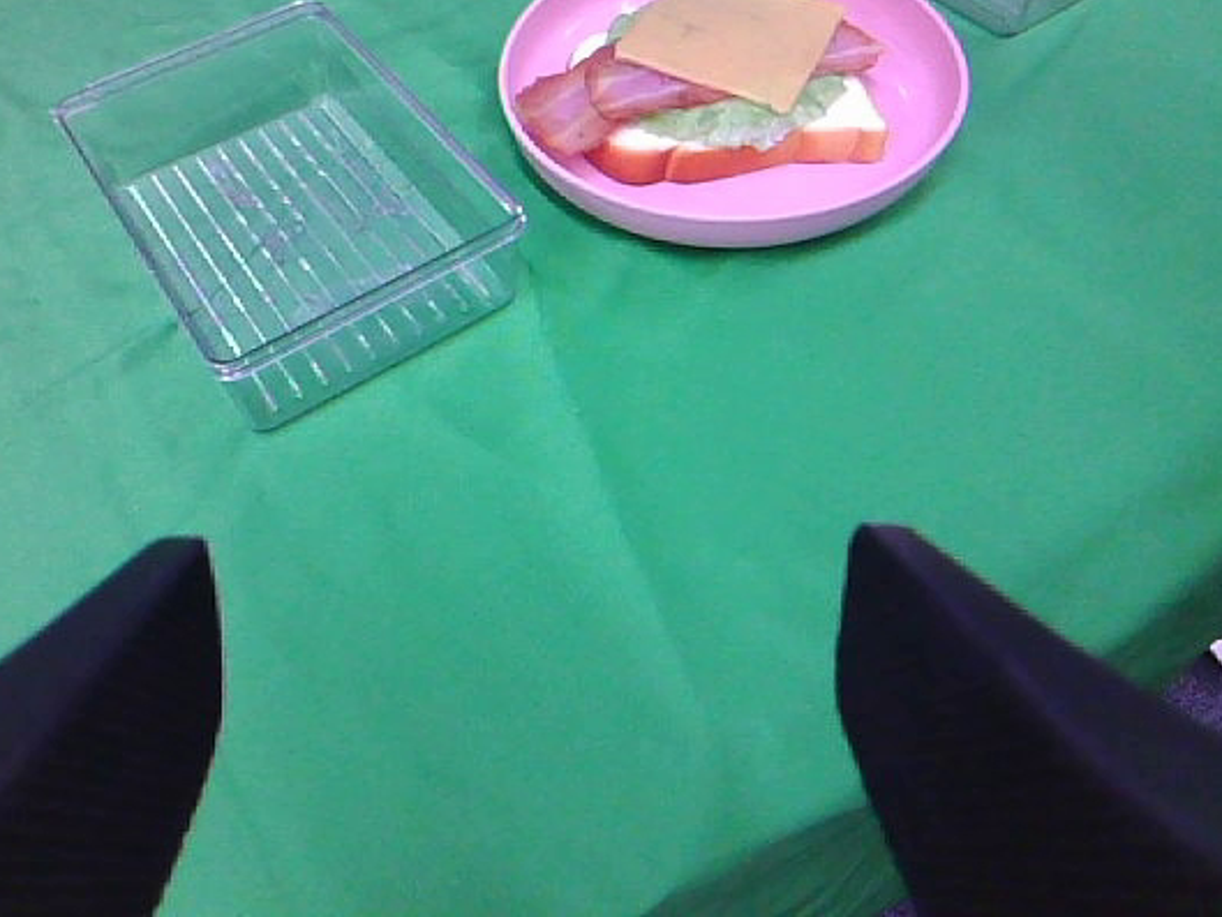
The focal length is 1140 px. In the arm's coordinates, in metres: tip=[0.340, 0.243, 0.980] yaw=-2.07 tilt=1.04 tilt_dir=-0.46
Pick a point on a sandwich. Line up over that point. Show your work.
Sandwich: at (726, 79)
Spot straight below the gripper: below the picture
Error right in the picture ≈ 0.080 m
Error up in the picture ≈ 0.348 m
Picture right, in the arm's axes = (cos(yaw), sin(yaw)) = (cos(-2.07), sin(-2.07)) = (-0.479, -0.878)
Picture up, in the arm's axes = (-sin(yaw), cos(yaw)) = (0.878, -0.479)
Move = error right × picture right + error up × picture up = 0.080 × (-0.479, -0.878) + 0.348 × (0.878, -0.479) = (0.267, -0.237) m
Target = tip + move = (0.340, 0.243) + (0.267, -0.237) = (0.607, 0.006) m
Distance to move = √(0.267² + (-0.237)²) = 0.357 m
Lined up before moving (within 0.02 m)? 0.357 ≥ 0.02, so no
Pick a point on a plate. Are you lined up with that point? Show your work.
Plate: at (793, 202)
Spot straight below the gripper: below the picture
Error right in the picture ≈ 0.107 m
Error up in the picture ≈ 0.300 m
Picture right, in the arm's axes = (cos(yaw), sin(yaw)) = (cos(-2.07), sin(-2.07)) = (-0.479, -0.878)
Picture up, in the arm's axes = (-sin(yaw), cos(yaw)) = (0.878, -0.479)
Move = error right × picture right + error up × picture up = 0.107 × (-0.479, -0.878) + 0.300 × (0.878, -0.479) = (0.212, -0.238) m
Target = tip + move = (0.340, 0.243) + (0.212, -0.238) = (0.552, 0.005) m
Distance to move = √(0.212² + (-0.238)²) = 0.319 m
Lined up (within 0.02 m)? 0.319 ≥ 0.02, so no
